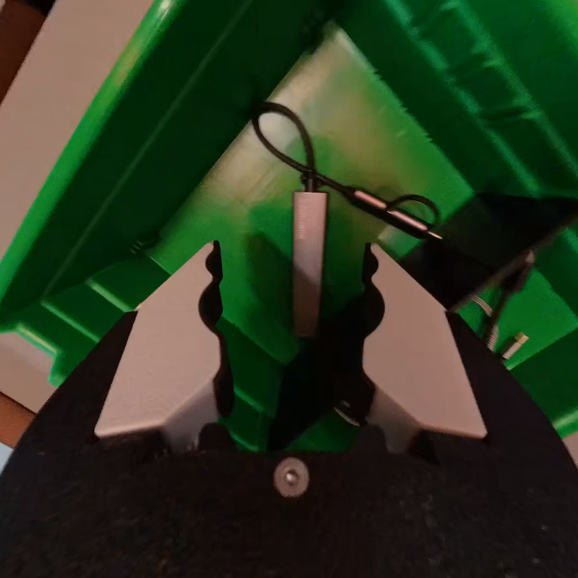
From the viewpoint of this photo, the spot at (324, 344) is 21.0 centimeters away.
From the viewpoint of this photo, the spot at (390, 151) is 17.4 centimeters away.
The depth of the spot at (99, 296) is 16.4 centimeters.
The camera is separated from the spot at (9, 448) by 26.4 centimeters.
The spot at (162, 251) lies at roughly 20.8 centimeters from the camera.
